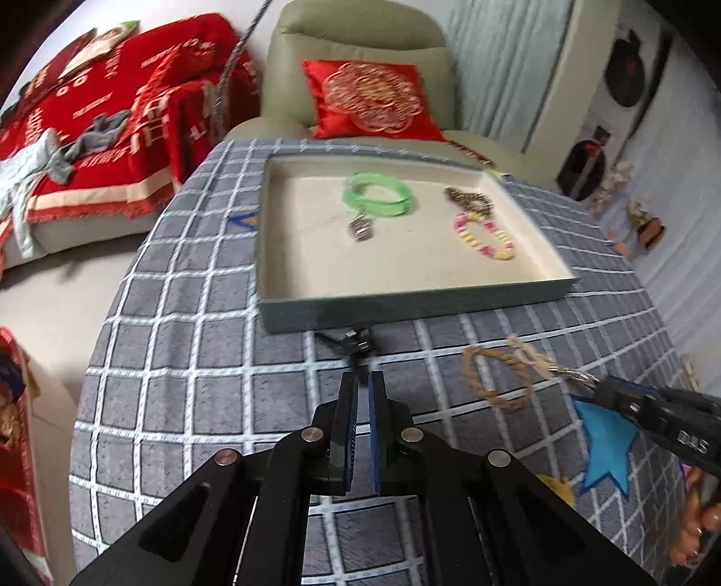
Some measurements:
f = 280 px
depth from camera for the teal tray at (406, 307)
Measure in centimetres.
About 18.3 cm.
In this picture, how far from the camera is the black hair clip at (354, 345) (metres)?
About 0.176 m.
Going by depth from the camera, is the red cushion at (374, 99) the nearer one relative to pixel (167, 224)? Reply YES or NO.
NO.
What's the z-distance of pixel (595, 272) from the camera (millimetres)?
About 308 mm.
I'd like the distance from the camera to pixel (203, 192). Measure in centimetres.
About 26.3 cm.
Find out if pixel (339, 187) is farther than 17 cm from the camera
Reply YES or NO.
YES.
